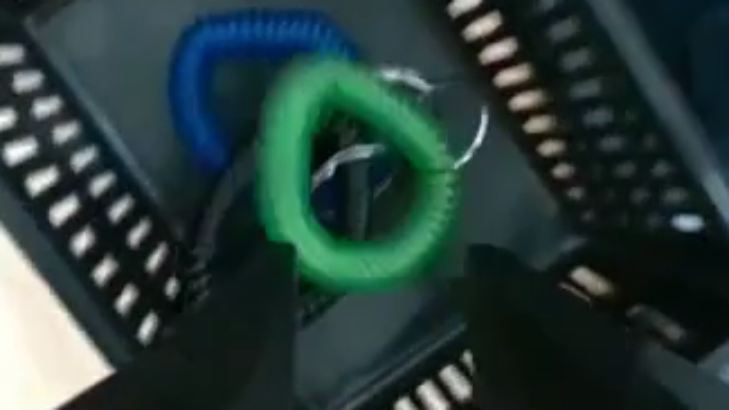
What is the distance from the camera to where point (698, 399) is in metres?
0.066

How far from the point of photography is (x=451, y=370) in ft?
0.735

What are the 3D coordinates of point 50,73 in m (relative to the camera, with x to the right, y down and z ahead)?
(-0.085, -0.036, 0.189)

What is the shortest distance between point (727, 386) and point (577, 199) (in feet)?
0.519

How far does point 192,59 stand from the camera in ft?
0.645

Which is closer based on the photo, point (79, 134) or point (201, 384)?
point (201, 384)

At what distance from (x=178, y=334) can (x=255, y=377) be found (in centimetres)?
1.1

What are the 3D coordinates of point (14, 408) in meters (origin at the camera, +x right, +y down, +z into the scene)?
(-0.098, 0.057, 0.200)

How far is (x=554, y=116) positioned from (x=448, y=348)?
0.258ft

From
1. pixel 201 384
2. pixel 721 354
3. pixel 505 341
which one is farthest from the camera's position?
pixel 721 354

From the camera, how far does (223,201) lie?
201 millimetres

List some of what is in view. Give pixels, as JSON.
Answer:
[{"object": "green ring", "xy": [358, 176]}, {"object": "blue ring", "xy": [235, 75]}]

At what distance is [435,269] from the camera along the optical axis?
0.755 ft

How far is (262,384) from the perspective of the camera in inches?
2.87

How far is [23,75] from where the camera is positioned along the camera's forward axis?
173mm

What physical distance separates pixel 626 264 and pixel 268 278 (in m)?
0.149

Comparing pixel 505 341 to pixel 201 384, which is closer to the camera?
pixel 201 384

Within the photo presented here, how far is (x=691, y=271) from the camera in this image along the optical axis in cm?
19.3
